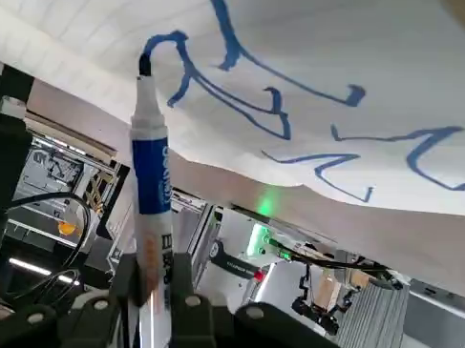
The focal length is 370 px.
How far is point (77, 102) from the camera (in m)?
0.354
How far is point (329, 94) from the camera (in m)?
0.101
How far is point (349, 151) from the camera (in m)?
0.136
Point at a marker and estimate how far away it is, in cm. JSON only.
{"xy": [149, 130], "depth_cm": 12.2}
